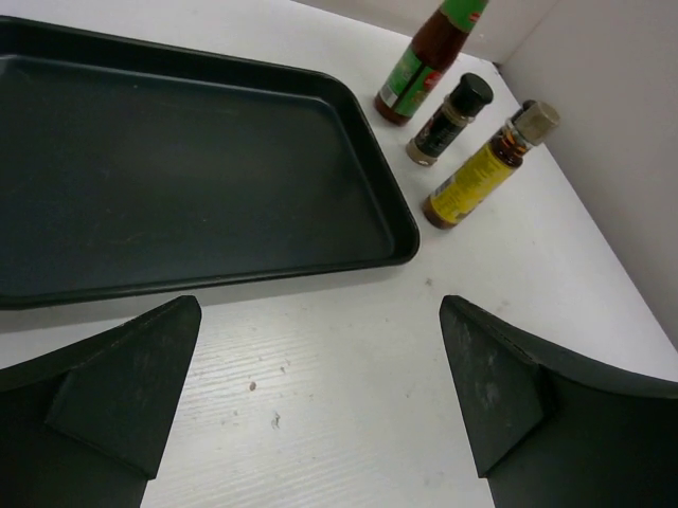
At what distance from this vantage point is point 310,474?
0.27 m

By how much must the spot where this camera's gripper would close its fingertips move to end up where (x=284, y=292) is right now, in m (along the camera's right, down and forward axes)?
(-0.032, 0.009, 0.173)

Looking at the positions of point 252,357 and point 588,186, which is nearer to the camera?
point 252,357

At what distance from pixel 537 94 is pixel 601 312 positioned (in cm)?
44.2

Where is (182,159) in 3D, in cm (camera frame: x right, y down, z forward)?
(-12.3, -8.4, 34.1)

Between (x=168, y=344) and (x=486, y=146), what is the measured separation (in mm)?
345

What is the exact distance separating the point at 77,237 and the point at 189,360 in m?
0.18

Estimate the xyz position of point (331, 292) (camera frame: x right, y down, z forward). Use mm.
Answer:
(0, 27, 342)

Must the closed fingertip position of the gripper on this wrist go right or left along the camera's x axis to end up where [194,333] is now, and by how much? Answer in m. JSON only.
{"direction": "left", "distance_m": 0.044}

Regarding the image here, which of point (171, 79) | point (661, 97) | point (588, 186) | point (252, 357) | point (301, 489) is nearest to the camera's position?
point (301, 489)

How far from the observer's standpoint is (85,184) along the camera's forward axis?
0.962 ft

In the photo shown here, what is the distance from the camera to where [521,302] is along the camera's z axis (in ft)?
1.47

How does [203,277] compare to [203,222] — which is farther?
[203,222]

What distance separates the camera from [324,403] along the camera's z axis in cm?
29.2

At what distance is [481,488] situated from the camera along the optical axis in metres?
0.31

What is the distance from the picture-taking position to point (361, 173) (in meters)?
0.43

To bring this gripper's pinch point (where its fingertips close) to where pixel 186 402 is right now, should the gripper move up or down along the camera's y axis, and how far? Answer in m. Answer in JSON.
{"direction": "down", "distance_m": 0.072}

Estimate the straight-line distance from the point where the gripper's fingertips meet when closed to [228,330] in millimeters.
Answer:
157

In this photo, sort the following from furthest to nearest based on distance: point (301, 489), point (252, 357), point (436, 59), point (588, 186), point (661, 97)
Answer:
point (588, 186) > point (661, 97) > point (436, 59) > point (252, 357) > point (301, 489)

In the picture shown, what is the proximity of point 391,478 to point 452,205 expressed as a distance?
25.9cm

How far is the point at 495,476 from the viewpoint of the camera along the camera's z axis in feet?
0.33

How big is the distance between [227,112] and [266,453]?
0.30m

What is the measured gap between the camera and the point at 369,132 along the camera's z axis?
1.423 ft

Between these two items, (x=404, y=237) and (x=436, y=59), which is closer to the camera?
(x=404, y=237)

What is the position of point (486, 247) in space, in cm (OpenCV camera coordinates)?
(17.7, -1.5, 46.9)

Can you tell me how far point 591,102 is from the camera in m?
0.67

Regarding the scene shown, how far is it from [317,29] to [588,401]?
0.58 meters
